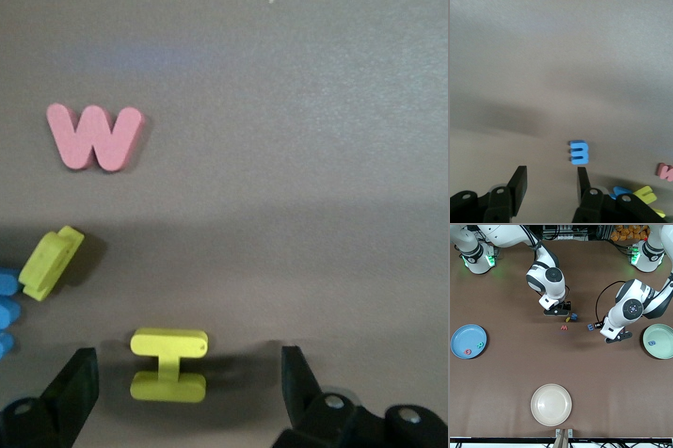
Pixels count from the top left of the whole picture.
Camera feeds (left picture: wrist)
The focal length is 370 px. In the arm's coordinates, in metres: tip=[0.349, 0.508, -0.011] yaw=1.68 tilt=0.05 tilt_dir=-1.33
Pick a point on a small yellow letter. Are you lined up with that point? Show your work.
Small yellow letter: at (51, 262)
Where the gripper would land: (189, 356)
Offset right in the picture ≈ -0.047 m
Offset up in the picture ≈ 0.049 m
Picture right, in the arm's axes = (cos(yaw), sin(yaw)) = (cos(1.68), sin(1.68)) = (-0.109, 0.994)
Picture up, in the arm's axes = (-sin(yaw), cos(yaw)) = (-0.994, -0.109)
Move = offset right × picture right + offset up × picture up = -0.047 × (-0.109, 0.994) + 0.049 × (-0.994, -0.109) = (-0.044, -0.052) m
Target = tip + move = (0.349, 0.508) + (-0.044, -0.052) = (0.305, 0.456) m
Distance to move = √((-0.044)² + (-0.052)²) = 0.068 m
Lined up (within 0.02 m)? 0.068 ≥ 0.02, so no
